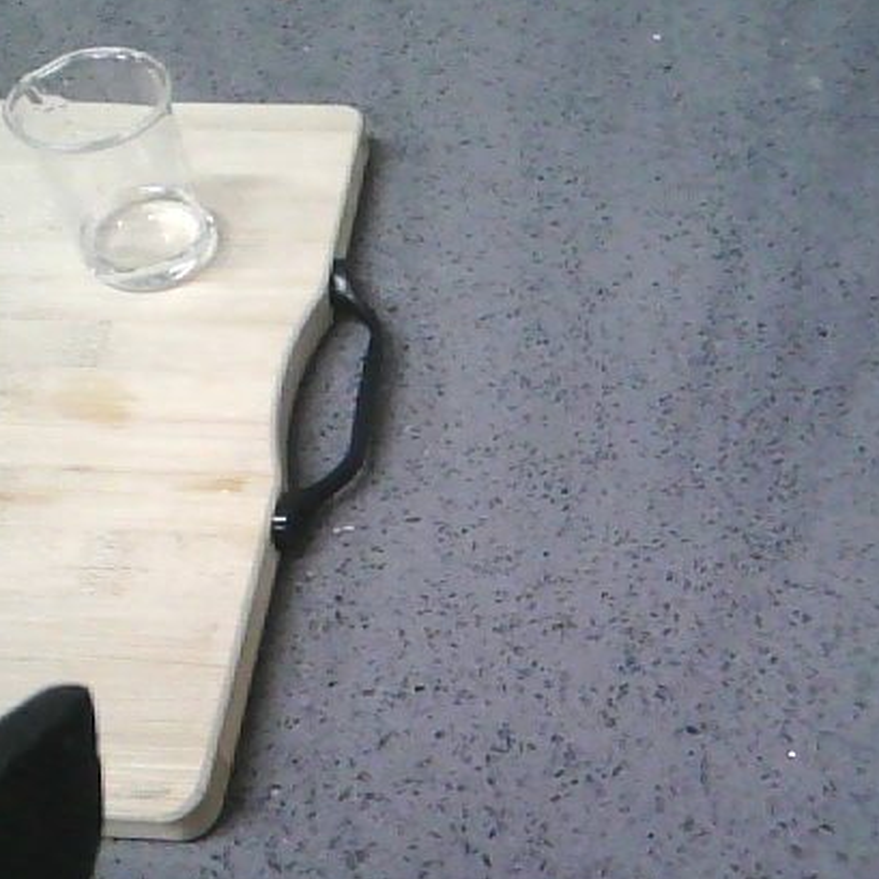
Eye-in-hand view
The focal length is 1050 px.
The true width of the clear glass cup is 4.2 cm.
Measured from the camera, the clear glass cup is 34.1 cm away.
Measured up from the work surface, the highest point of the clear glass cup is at 7.0 cm.
